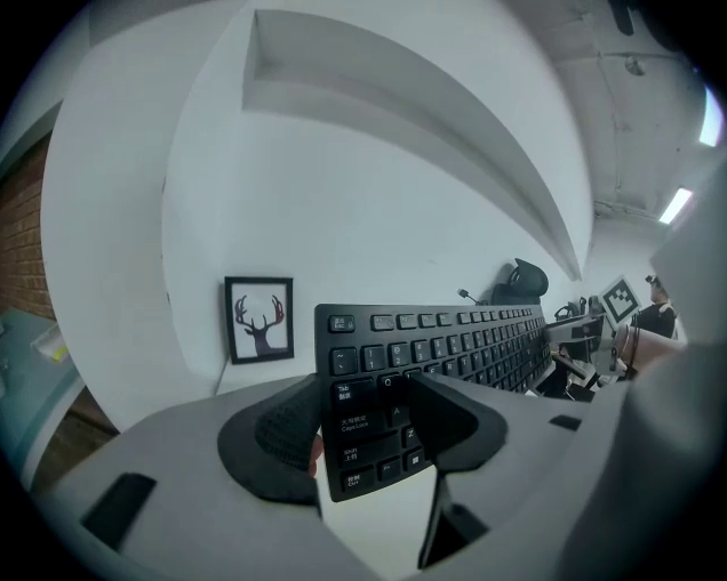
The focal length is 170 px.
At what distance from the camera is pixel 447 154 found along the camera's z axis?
41.7 centimetres

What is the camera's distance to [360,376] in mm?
90

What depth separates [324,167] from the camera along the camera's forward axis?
33.1 cm

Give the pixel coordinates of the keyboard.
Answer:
[432, 343]

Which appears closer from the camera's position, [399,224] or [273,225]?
[273,225]

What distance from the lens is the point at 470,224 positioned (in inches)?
21.32

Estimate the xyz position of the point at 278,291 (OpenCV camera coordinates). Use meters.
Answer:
(-0.195, 0.003, 0.373)

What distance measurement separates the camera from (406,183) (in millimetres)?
410

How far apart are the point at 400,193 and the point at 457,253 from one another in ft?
1.008

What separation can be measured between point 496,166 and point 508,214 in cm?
23.8

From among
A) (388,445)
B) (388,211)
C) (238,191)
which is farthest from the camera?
(388,211)

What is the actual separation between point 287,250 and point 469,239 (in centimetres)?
60.2

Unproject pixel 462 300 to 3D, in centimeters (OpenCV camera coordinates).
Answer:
(41.2, 4.4, 66.0)

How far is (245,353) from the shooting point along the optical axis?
34.3cm

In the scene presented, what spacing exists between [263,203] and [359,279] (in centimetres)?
29.1

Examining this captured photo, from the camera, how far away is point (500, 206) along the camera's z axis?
576 millimetres

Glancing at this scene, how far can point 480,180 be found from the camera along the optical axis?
1.625 ft

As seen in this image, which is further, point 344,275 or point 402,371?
point 344,275
